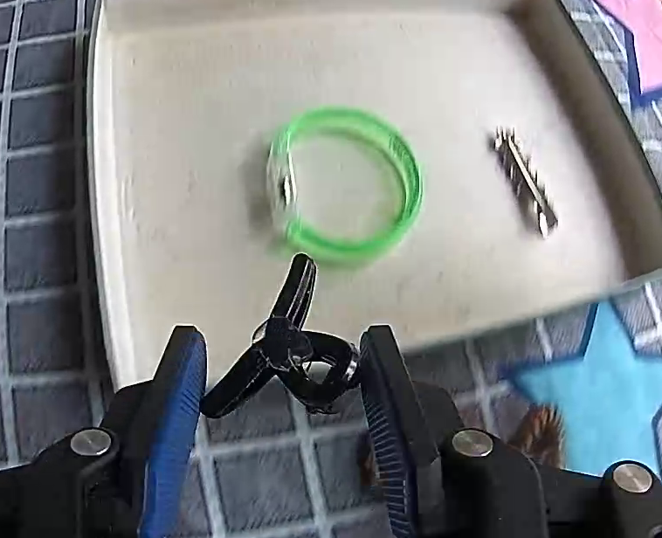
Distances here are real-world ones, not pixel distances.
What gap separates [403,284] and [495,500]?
19.2cm

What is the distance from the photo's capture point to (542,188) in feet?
0.934

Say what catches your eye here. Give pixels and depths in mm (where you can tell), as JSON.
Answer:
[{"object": "green bracelet", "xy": [346, 187]}, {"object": "cream tray", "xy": [137, 164], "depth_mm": 253}, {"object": "dark metal hair clip", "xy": [526, 182], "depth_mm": 286}]

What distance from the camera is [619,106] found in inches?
11.29

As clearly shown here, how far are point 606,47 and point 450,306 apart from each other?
0.862 feet

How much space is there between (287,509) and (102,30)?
261 mm

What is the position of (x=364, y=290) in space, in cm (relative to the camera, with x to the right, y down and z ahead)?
(1.6, 1.0, 25.3)

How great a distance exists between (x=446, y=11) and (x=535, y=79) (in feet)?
0.245

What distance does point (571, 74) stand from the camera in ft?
1.039

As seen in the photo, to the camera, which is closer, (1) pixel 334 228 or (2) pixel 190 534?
(2) pixel 190 534

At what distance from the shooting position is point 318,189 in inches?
10.42

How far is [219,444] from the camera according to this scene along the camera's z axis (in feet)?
0.728

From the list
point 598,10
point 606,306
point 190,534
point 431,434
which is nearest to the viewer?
point 431,434

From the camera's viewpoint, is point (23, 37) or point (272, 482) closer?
point (272, 482)

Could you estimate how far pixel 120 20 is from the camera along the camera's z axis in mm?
266

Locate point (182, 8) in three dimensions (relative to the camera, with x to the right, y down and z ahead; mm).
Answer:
(-84, -147, 272)

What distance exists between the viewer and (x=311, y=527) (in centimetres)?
21.7

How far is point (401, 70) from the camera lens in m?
0.302
